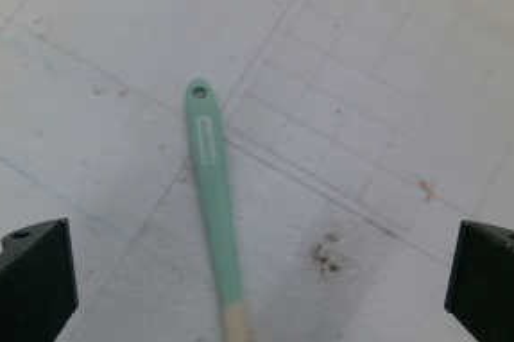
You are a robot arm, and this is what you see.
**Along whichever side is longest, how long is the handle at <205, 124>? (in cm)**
Roughly 10.9 cm at its longest.

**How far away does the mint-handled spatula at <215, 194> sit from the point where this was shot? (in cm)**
Approximately 18.0 cm.

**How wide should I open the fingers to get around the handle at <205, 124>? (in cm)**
That'd be about 1.3 cm.

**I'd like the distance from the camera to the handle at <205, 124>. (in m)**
About 0.188 m.

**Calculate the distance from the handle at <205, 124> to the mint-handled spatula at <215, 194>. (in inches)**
Approximately 1.4 in.

